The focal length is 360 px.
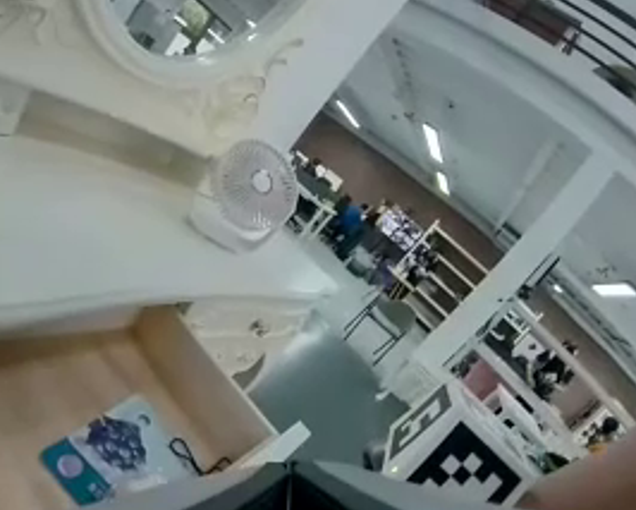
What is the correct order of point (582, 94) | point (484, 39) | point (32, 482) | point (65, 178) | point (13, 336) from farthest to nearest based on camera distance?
point (484, 39) → point (582, 94) → point (65, 178) → point (13, 336) → point (32, 482)

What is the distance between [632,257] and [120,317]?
166.70 inches

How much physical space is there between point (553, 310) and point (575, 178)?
1997 mm

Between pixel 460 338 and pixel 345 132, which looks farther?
pixel 345 132

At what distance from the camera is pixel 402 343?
3580 millimetres

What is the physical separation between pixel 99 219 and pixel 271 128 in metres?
0.66

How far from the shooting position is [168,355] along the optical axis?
451 mm

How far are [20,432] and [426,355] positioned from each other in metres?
2.61

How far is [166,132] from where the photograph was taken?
0.59 m

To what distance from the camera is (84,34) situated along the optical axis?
460 millimetres

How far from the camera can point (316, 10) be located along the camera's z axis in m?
0.76

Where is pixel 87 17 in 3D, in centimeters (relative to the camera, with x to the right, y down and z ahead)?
(-34.0, -36.7, 43.9)

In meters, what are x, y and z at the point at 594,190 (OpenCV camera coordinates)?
(1.915, -0.478, 2.189)

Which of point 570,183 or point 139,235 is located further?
point 570,183

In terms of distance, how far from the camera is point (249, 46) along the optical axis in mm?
718

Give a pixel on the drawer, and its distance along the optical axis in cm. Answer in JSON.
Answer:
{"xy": [51, 422], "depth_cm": 28.2}

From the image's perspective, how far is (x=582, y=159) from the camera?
2.54m

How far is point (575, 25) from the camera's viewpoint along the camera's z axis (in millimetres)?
2551
